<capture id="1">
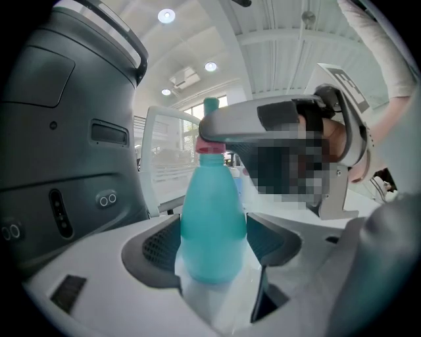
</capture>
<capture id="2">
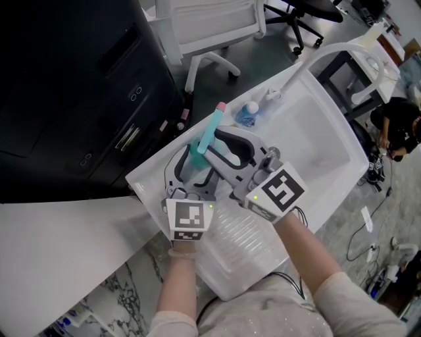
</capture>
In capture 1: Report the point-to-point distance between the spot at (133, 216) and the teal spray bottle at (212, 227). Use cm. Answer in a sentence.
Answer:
I get 29.2 centimetres.
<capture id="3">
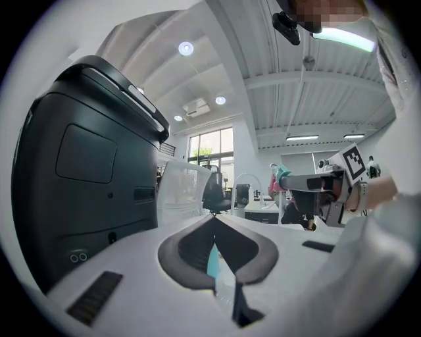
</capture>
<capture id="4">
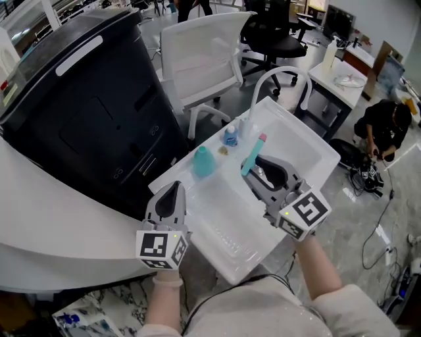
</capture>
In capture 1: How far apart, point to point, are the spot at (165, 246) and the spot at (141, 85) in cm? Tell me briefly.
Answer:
Close to 653.5 centimetres.
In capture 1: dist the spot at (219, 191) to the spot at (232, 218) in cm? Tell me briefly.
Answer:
Just about 3.1 centimetres.
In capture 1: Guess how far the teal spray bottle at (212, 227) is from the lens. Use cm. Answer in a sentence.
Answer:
It's 8.8 centimetres away.
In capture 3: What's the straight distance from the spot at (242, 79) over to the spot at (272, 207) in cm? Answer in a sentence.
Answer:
That's roughly 191.1 centimetres.
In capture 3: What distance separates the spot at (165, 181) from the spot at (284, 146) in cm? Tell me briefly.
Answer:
About 515.7 centimetres.
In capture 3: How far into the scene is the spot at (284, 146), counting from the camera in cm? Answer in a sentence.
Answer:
Its depth is about 400.7 centimetres.
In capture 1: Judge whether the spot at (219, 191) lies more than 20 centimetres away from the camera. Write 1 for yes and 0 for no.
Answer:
0
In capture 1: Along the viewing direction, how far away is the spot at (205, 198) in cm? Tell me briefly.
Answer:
9.1 centimetres, roughly.
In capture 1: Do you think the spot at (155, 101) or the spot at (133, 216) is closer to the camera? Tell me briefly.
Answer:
Should be the spot at (133, 216).
